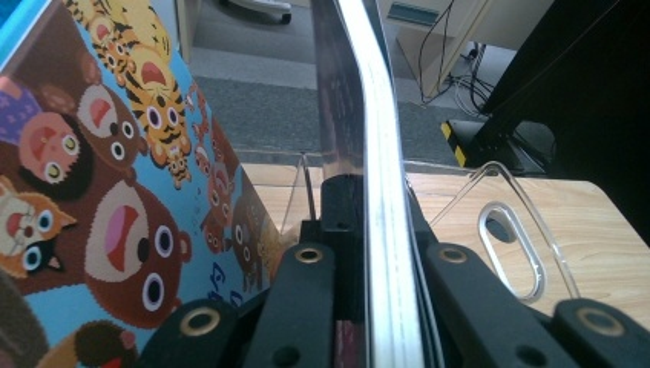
The camera sees the spot at (529, 42) at a depth of 1.2 m.
From the look of it, the spot at (163, 304) is 0.1 m from the camera.
The spot at (595, 60) is at a depth of 1.2 m.
From where the picture was taken, the spot at (525, 155) is about 1.6 m away.
The distance between the camera and the spot at (543, 109) comes out to 1.4 m.
The segment joining the spot at (63, 190) and the spot at (529, 42) has a length of 1.5 m.
A straight line from the spot at (595, 60) to the spot at (525, 155) would be 0.5 m long.
